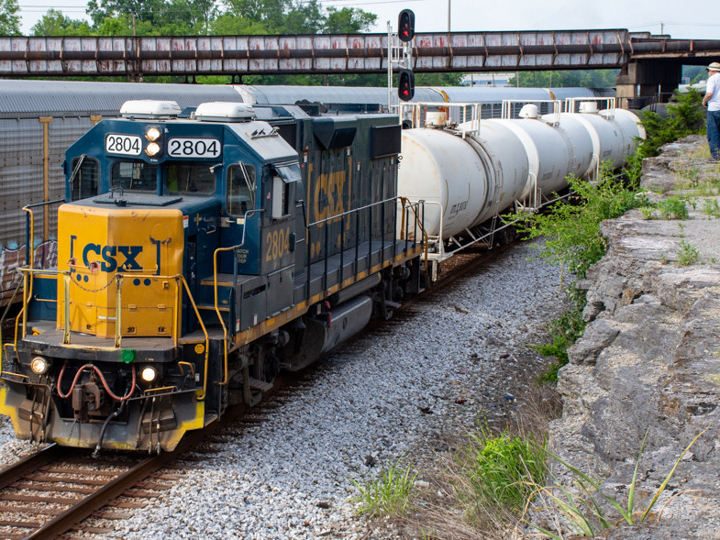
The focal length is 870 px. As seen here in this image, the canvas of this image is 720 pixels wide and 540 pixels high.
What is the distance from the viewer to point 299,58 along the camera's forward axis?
47.0 m

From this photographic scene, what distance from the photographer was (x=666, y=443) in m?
5.32

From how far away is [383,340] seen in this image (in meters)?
13.3

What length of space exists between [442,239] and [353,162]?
3536 millimetres

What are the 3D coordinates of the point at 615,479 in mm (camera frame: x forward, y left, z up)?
(5175, -1502, -1229)

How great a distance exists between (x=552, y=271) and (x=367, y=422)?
33.3 ft

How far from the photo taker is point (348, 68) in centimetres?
4649

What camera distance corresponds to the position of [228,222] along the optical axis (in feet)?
30.3

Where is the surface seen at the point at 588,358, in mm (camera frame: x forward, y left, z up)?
(7607, -1970, -761)

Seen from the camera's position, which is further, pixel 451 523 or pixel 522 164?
pixel 522 164

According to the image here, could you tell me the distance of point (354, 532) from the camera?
7.03m

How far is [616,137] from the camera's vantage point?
91.4ft

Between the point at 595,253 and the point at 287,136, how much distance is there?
4590mm

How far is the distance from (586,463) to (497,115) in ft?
142

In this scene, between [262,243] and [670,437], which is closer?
[670,437]

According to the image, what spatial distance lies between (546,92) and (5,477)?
148 ft

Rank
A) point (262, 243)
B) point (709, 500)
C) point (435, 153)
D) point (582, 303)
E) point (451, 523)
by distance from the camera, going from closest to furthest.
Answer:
point (709, 500) → point (451, 523) → point (262, 243) → point (582, 303) → point (435, 153)

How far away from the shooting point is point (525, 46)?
156ft

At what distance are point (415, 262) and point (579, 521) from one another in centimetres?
1067

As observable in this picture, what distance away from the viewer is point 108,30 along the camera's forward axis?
3080 inches

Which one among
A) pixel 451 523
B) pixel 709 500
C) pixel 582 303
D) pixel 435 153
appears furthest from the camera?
pixel 435 153

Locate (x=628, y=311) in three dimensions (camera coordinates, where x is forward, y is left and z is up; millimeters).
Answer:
(7791, -2369, -365)

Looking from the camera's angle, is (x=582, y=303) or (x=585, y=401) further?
(x=582, y=303)
